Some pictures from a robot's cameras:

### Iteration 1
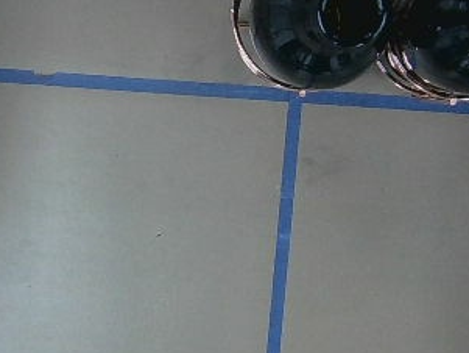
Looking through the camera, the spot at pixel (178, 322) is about 21 inches away.
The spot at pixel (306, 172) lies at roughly 21 inches from the camera.
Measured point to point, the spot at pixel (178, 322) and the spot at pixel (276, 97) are 7 inches apart.
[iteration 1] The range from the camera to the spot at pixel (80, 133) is 21 inches.
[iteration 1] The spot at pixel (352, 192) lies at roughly 21 inches from the camera.

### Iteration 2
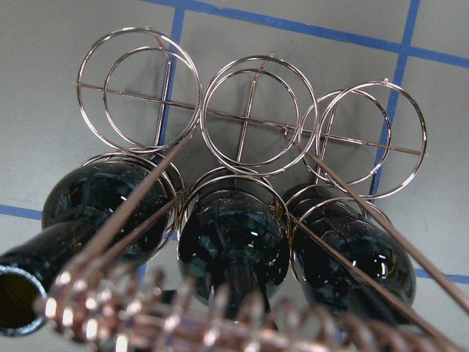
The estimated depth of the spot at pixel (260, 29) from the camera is 13 inches.
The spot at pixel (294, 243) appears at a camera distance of 10 inches.
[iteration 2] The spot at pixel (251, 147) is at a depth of 14 inches.
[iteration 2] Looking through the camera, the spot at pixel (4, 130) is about 13 inches away.
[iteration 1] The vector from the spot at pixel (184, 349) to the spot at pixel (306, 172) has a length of 6 inches.
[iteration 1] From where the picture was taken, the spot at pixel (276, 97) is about 20 inches away.
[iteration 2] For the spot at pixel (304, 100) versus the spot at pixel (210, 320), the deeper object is the spot at pixel (304, 100).
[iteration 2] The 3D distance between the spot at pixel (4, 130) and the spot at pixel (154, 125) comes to 6 inches.
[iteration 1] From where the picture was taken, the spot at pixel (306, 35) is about 14 inches away.
